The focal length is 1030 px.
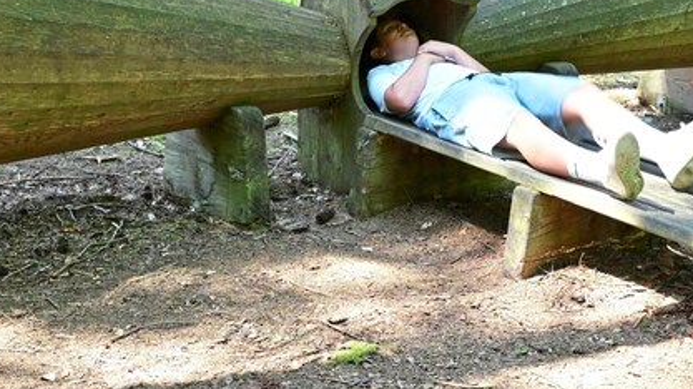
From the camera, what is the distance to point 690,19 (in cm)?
636

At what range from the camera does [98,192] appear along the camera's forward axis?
18.7 feet

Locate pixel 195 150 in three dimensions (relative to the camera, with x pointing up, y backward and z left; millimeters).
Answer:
(233, -5405, 800)

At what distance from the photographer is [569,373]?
373 cm

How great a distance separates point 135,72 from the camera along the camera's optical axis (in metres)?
4.60

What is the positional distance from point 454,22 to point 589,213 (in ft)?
4.94

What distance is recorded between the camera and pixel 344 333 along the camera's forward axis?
13.4 ft

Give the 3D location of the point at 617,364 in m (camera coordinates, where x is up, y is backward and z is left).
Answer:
(-0.62, -3.78, -0.98)

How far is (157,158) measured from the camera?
6.40 meters

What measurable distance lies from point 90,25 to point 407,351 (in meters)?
1.94

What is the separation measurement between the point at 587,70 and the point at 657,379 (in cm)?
300

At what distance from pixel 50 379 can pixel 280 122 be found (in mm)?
3739

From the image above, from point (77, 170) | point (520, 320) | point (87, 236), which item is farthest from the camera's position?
point (77, 170)

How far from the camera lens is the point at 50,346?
3.90m

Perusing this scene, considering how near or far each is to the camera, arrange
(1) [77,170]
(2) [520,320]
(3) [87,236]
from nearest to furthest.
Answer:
(2) [520,320] < (3) [87,236] < (1) [77,170]

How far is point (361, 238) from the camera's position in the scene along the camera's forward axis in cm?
515

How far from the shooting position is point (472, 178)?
5626 mm

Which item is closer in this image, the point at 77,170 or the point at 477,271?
the point at 477,271

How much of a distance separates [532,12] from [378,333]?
2674 mm

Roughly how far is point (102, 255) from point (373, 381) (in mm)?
1729

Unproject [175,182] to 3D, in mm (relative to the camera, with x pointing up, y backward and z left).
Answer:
(69, -5603, 937)

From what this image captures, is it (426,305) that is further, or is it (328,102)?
(328,102)
